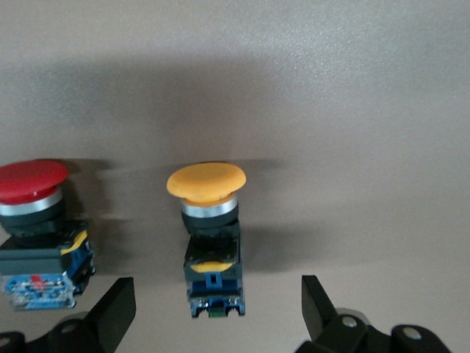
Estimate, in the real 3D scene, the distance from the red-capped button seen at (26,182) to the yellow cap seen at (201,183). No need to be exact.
8 centimetres.
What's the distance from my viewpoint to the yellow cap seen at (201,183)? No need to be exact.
14 centimetres.
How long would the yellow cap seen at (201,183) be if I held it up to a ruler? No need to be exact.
4 centimetres.
